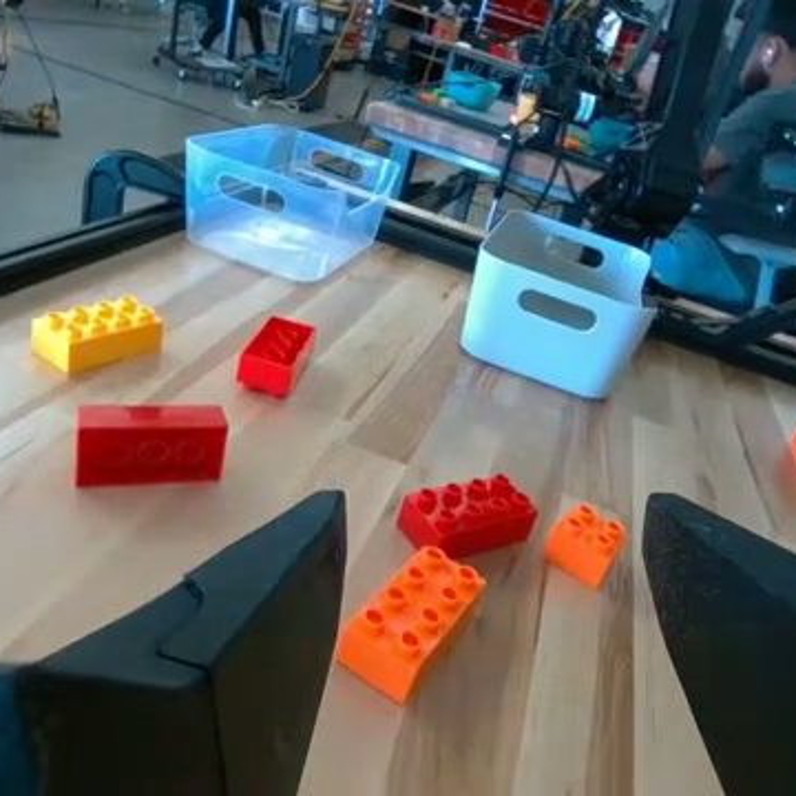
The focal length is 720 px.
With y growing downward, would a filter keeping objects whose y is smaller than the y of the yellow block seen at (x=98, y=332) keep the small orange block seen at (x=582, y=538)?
no
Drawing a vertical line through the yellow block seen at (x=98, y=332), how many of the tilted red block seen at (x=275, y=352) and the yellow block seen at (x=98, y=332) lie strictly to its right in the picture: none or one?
one
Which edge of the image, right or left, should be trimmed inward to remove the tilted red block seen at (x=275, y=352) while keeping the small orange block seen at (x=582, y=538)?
left
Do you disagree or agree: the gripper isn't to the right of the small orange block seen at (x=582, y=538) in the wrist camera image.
agree
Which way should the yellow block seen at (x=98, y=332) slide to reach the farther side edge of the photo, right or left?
right
